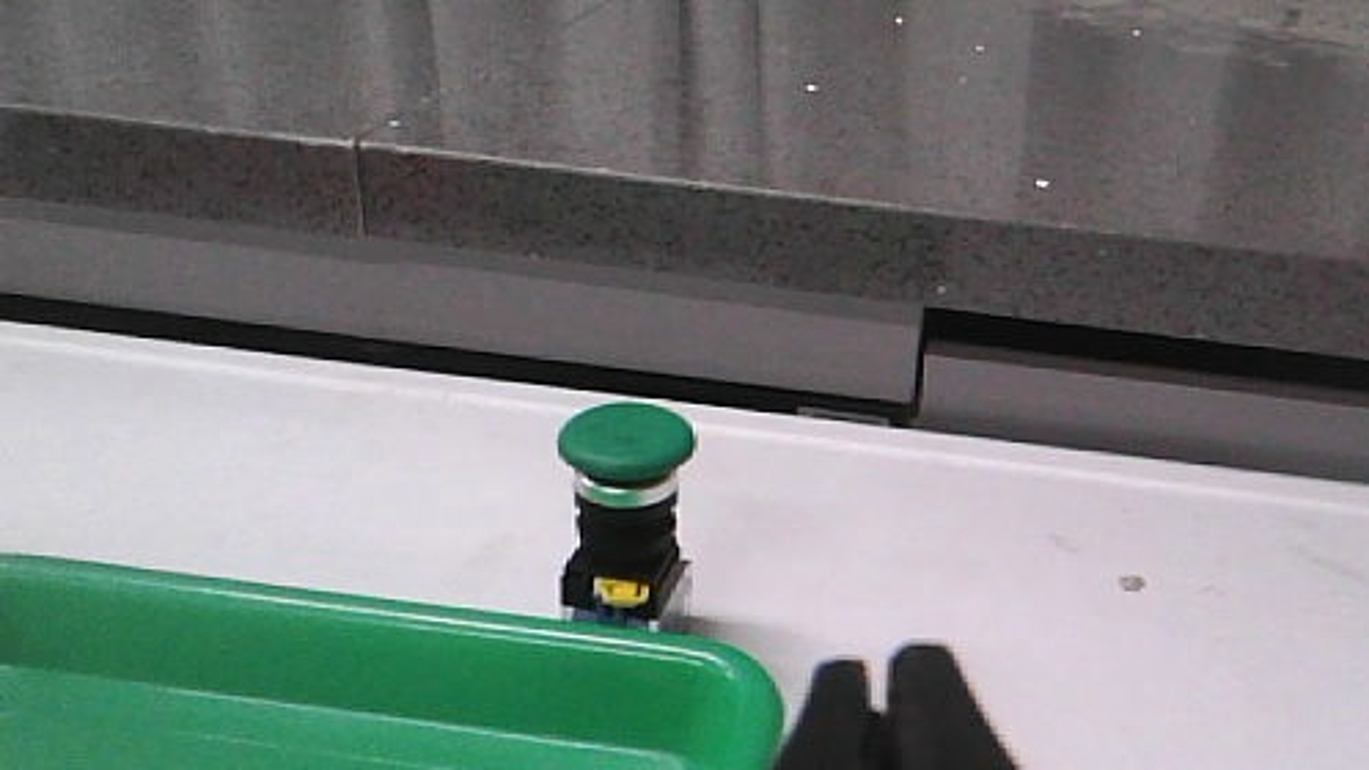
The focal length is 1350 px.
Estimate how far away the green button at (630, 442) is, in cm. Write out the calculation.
Physical span ≈ 3.7 cm
Opposite edges: (559, 442), (694, 442)
Span in pixels = 694 - 559 = 135 px
Depth = focal length · physical span / span in pixels = 1350 · 3.7 / 135 = 37.0 cm
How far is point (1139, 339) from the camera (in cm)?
53.5
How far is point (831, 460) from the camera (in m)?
0.528
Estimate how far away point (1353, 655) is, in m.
0.442
